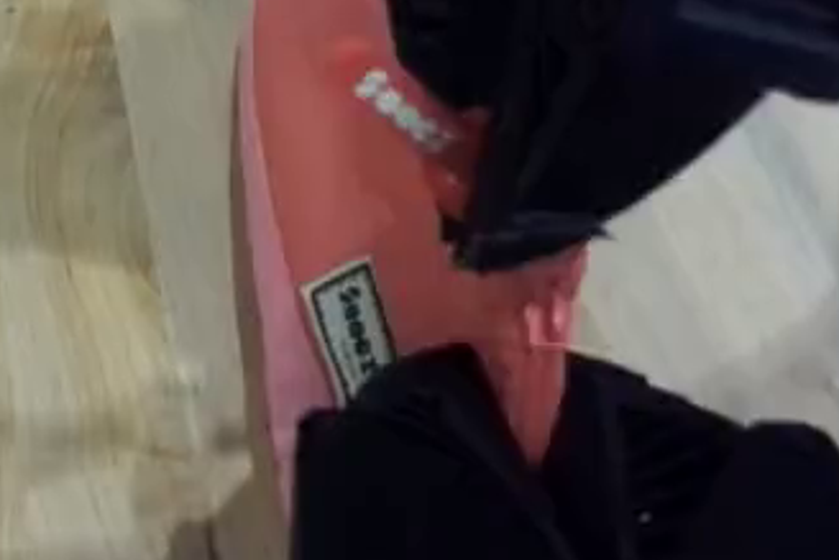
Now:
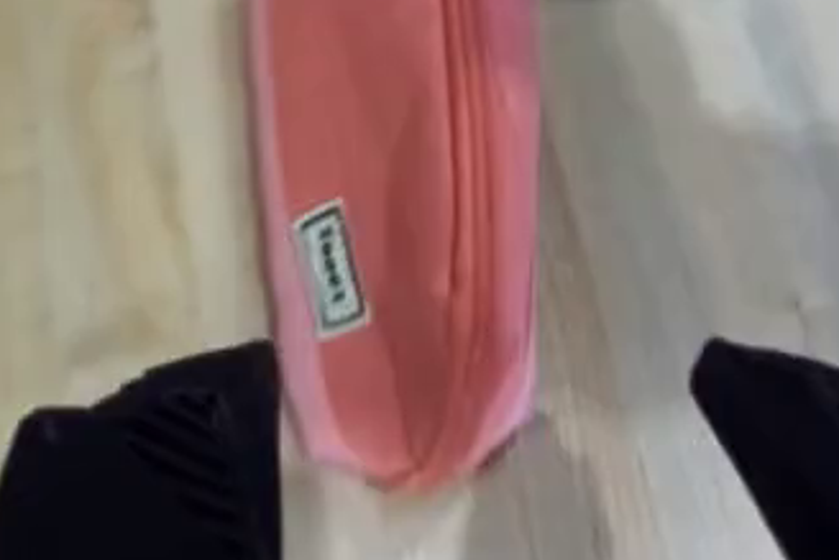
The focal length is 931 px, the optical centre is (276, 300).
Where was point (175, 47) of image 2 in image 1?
[146, 132]
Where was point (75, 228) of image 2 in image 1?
[38, 320]
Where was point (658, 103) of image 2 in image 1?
hidden
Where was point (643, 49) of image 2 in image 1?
hidden
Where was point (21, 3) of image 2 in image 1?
out of view
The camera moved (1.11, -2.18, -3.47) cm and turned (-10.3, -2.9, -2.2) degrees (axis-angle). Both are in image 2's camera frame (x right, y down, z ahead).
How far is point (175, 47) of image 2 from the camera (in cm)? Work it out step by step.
In image 1: (146, 132)
Lens distortion: small
Without the rotation = (146, 132) rotated by (10.3, 2.9, 2.2) degrees = (199, -51)
Disparity in y = -51 − 47 = -98 px
Pixels from centre = -51 − 300 = -351 px
Depth = (focal length × move down − pixels from centre × move ahead) / disparity = (931 × (-2.18) − (-351) × (-3.47)) / (-98) = (-2029.58 − 1217.97) / (-98) = -3247.55 / (-98) = 33.1 cm
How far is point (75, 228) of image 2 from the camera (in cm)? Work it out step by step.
In image 1: (38, 320)
Lens distortion: small
Without the rotation = (38, 320) rotated by (10.3, 2.9, 2.2) degrees = (88, 144)
Disparity in y = 144 − 228 = -84 px
Pixels from centre = 144 − 300 = -156 px
Depth = (focal length × move down − pixels from centre × move ahead) / disparity = (931 × (-2.18) − (-156) × (-3.47)) / (-84) = (-2029.58 − 541.32) / (-84) = -2570.9 / (-84) = 30.6 cm
